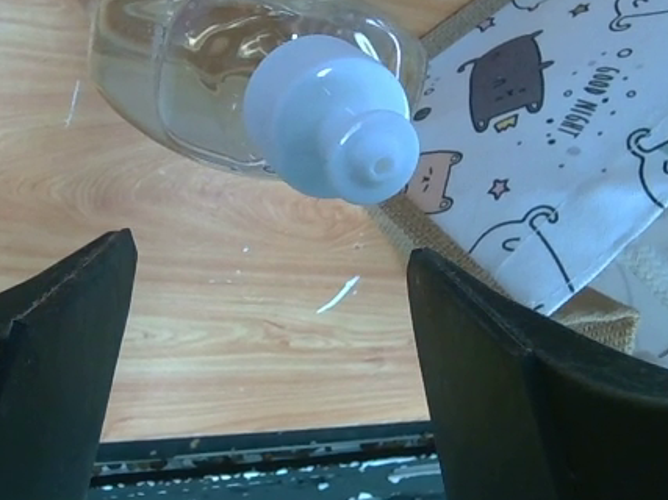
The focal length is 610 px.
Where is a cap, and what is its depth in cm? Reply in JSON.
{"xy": [323, 108], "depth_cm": 11.2}
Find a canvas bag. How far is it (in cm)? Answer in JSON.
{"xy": [595, 83], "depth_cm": 23.7}
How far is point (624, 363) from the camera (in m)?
0.079
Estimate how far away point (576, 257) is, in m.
0.205
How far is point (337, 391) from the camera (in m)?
0.414
